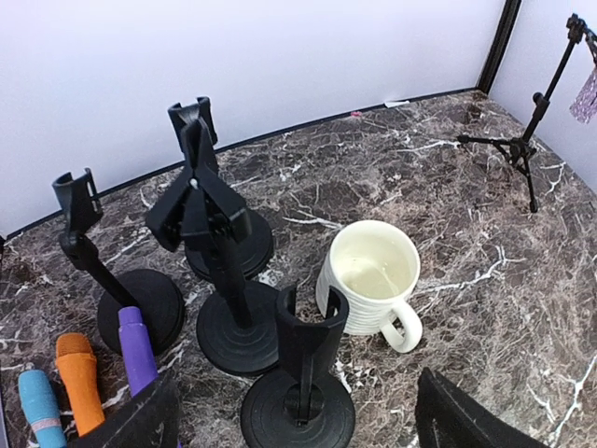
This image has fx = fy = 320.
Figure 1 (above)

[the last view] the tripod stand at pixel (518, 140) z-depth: 0.454 meters.
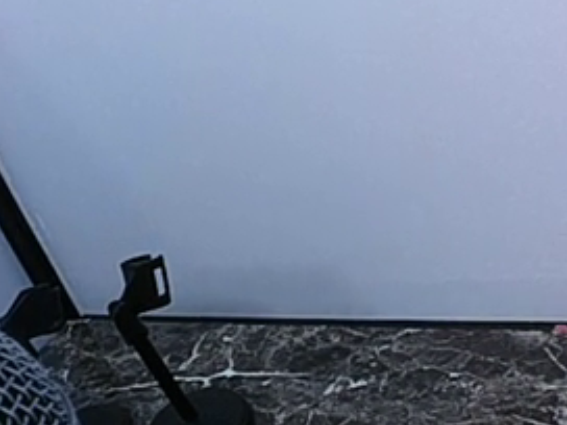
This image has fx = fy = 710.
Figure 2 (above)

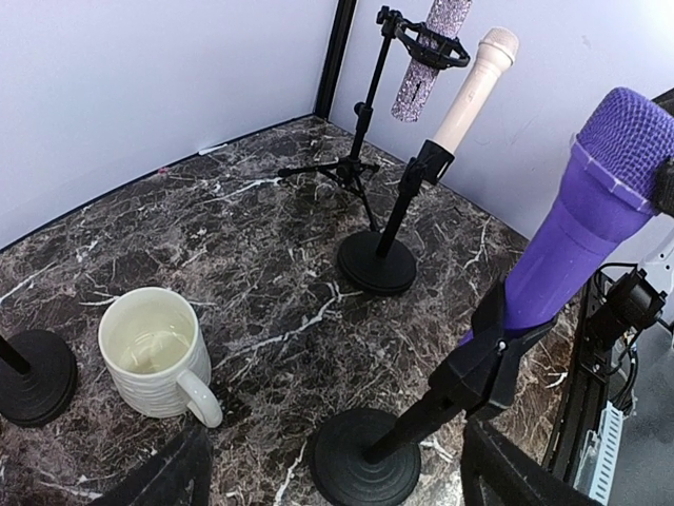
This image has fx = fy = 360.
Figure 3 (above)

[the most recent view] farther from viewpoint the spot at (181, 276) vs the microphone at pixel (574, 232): The spot at (181, 276).
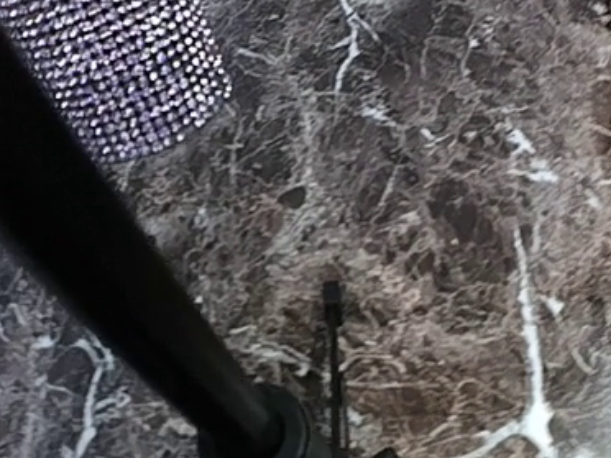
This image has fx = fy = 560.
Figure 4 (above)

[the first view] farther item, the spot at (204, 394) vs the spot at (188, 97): The spot at (188, 97).
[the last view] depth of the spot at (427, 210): 0.294 meters.
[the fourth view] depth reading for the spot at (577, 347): 0.233 meters.
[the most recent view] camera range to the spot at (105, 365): 0.283 meters.
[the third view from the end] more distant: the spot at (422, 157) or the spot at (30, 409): The spot at (422, 157).
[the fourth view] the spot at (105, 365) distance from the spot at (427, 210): 0.190 meters.
